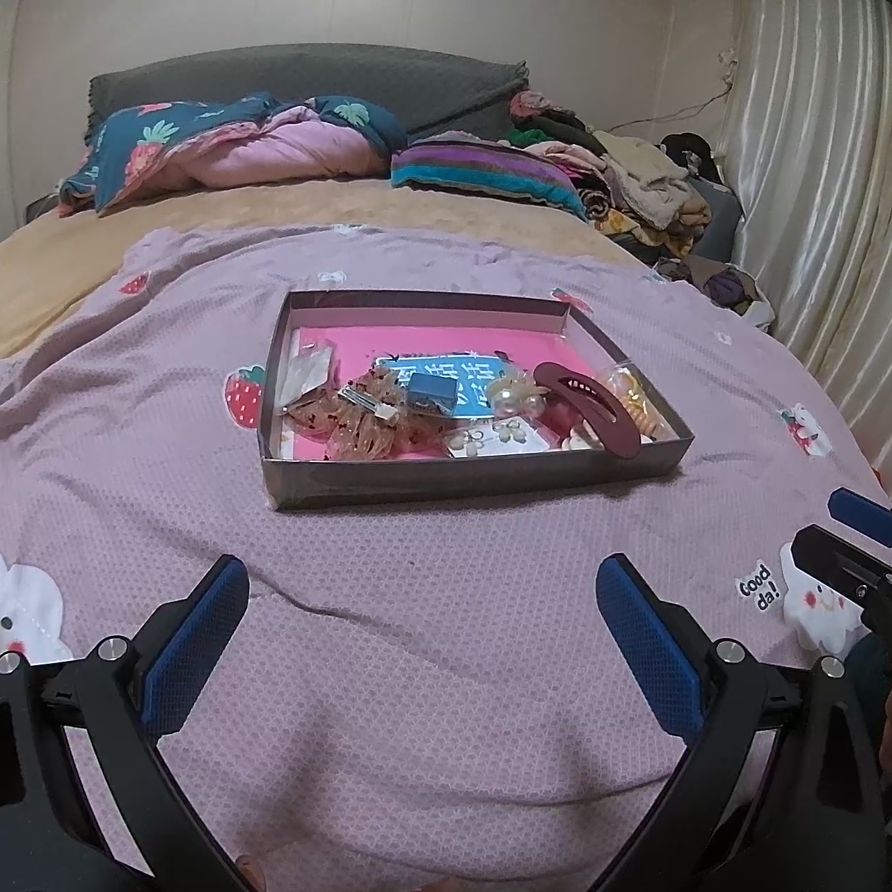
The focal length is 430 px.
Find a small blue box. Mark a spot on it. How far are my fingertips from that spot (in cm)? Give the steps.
Where the fingertips would meet: at (418, 555), depth ≈ 13.1 cm
Small blue box: at (431, 391), depth ≈ 26.7 cm
Forward = object depth - fingertip depth = 26.7 - 13.1 = 13.6 cm
Right of the fingertips ≈ 0.8 cm
Down from the fingertips ≈ -6.7 cm
Straight-line distance = √(forward² + right² + down²) = √(13.6² + 0.8² + (-6.7)²) = 15.2 cm
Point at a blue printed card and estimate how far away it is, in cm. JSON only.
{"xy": [476, 389], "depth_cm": 34.8}
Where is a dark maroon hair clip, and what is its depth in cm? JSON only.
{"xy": [595, 412], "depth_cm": 27.0}
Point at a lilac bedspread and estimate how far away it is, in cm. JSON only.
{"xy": [420, 557], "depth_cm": 22.8}
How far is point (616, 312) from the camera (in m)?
0.525
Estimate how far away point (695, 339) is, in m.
0.511
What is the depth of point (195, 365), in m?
0.318
